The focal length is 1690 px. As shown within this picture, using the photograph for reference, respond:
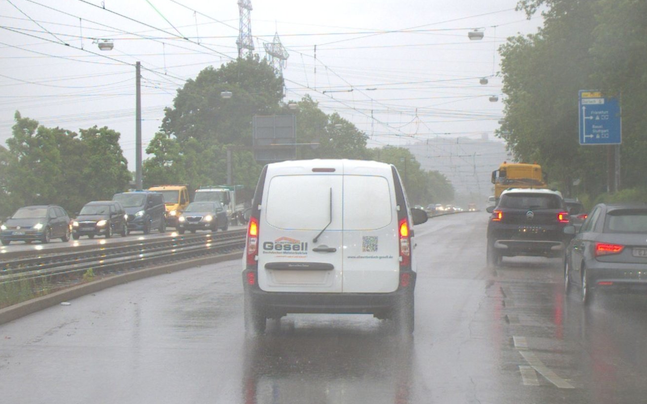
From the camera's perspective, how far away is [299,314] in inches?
641

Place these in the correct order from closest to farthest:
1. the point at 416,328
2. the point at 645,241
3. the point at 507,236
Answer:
the point at 416,328 → the point at 645,241 → the point at 507,236

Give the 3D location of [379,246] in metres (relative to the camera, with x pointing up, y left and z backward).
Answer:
(-0.43, -0.54, -16.27)

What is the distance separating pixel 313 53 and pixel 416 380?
10.8 feet

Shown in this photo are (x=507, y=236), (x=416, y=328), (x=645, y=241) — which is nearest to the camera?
(x=416, y=328)

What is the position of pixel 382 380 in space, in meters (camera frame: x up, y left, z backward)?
(-1.70, -0.57, -16.23)

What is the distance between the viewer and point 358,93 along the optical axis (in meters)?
16.2

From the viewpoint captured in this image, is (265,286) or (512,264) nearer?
(265,286)

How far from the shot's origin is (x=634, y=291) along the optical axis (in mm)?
21031

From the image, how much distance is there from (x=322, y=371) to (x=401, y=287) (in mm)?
1107

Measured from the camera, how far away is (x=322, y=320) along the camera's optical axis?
16329mm

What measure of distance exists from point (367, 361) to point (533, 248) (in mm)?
17983

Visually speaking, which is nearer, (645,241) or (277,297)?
(277,297)

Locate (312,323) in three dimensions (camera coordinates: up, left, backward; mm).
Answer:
(-1178, 104, -16536)

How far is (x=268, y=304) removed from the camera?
53.4 ft

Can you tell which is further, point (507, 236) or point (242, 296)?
point (507, 236)

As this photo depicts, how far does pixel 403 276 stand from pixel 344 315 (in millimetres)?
680

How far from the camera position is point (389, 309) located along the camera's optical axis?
53.4ft

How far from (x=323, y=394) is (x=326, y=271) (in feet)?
3.89

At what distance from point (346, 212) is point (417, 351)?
1507mm

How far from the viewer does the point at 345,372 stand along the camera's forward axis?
16194 millimetres

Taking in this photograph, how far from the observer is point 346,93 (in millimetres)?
16266

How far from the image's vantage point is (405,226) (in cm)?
1627
